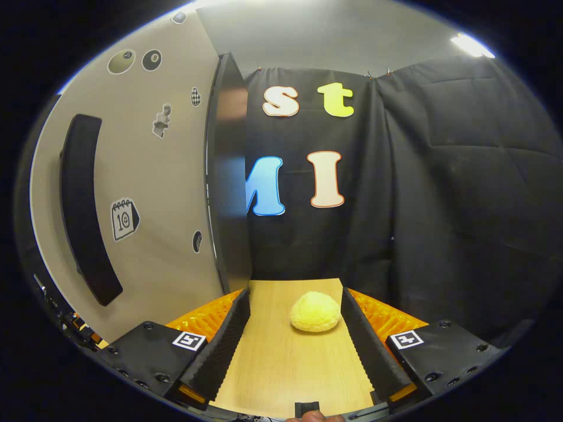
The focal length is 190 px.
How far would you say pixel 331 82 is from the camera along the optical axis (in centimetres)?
77.4

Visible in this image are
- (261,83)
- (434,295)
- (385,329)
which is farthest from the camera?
(261,83)

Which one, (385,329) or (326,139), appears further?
(326,139)

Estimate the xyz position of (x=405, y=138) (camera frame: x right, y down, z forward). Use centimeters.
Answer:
(55.8, -38.3, 65.8)

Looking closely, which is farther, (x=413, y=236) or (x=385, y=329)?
(x=413, y=236)

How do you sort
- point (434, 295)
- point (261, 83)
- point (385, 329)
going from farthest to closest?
point (261, 83) → point (434, 295) → point (385, 329)

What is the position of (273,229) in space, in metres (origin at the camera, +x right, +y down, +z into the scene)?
(-0.035, 0.092, 0.818)

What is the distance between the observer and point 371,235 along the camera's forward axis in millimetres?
820

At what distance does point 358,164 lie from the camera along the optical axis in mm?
822

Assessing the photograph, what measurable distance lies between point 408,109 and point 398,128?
132mm

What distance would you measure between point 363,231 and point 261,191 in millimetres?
521

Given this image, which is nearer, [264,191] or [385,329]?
[385,329]

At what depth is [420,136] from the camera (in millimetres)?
583

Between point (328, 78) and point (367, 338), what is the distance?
46.49 inches

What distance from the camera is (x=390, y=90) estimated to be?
67.2cm

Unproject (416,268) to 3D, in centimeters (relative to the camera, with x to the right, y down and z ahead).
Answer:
(57.0, 27.6, 61.3)

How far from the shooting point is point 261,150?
0.786m

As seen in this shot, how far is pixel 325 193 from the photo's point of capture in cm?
82.1

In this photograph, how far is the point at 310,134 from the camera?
0.796 meters

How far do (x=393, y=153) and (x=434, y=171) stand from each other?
0.761 feet

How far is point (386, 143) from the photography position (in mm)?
753

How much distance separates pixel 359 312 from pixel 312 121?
35.36 inches

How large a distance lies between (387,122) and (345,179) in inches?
16.52
